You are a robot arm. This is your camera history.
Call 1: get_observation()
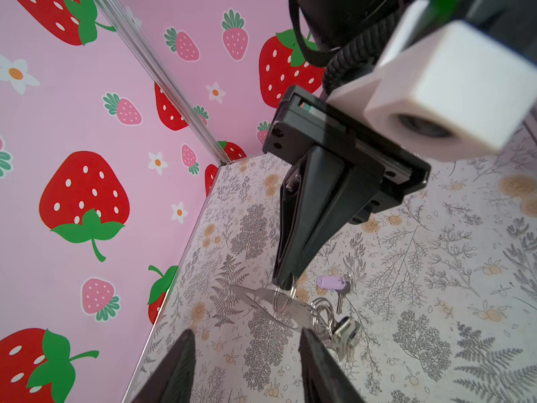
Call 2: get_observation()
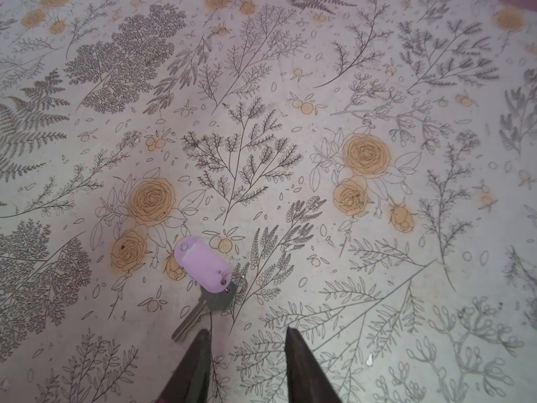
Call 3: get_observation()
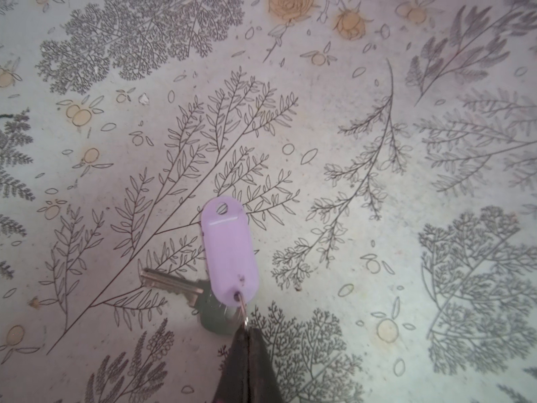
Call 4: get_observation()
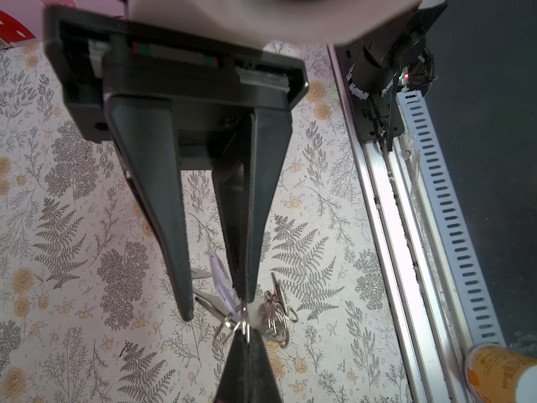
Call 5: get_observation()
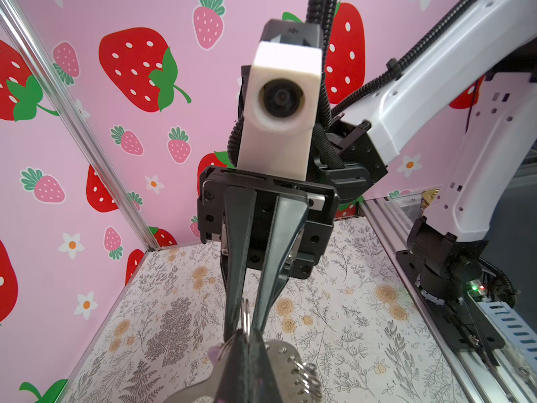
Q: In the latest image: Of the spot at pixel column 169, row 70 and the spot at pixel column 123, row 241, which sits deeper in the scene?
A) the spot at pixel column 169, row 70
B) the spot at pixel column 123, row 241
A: B) the spot at pixel column 123, row 241
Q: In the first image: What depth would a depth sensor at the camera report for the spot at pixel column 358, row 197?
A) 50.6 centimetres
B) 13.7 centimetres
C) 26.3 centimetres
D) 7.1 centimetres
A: B) 13.7 centimetres
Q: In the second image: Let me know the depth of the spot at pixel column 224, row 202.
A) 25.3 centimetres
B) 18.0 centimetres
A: B) 18.0 centimetres
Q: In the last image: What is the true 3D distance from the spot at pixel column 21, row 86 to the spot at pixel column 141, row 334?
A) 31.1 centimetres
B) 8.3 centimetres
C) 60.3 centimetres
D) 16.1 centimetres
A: C) 60.3 centimetres
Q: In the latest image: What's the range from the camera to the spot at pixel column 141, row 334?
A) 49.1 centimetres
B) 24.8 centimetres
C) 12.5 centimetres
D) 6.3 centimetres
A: A) 49.1 centimetres
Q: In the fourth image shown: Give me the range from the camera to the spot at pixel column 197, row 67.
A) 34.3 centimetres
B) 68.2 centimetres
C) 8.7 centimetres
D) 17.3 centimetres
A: C) 8.7 centimetres
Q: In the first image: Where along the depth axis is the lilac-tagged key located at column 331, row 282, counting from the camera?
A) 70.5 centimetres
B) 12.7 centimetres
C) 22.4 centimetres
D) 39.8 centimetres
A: D) 39.8 centimetres
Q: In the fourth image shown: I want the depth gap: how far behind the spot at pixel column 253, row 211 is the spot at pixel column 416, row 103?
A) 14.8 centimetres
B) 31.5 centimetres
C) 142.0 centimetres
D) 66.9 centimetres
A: B) 31.5 centimetres
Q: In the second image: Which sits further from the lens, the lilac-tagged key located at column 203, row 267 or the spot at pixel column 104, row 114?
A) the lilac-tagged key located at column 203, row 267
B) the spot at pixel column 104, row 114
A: B) the spot at pixel column 104, row 114
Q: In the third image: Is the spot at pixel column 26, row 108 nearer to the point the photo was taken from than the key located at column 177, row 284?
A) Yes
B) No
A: B) No
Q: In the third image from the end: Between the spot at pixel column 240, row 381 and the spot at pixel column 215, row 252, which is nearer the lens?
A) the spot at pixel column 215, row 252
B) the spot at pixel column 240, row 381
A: B) the spot at pixel column 240, row 381
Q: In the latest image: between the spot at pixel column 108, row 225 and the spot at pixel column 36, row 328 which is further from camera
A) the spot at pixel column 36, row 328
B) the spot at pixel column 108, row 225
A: B) the spot at pixel column 108, row 225
